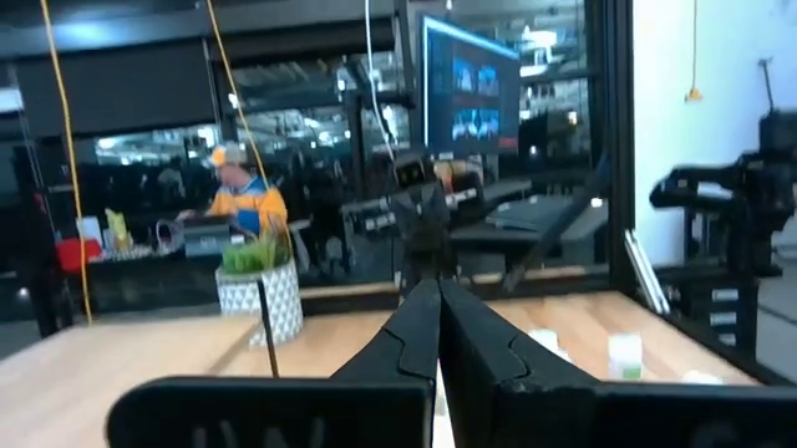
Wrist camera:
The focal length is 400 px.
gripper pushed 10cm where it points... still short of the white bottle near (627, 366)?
Yes.
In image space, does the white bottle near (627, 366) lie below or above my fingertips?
Below.
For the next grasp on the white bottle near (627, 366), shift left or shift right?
Right.
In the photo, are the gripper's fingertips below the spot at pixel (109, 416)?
No.
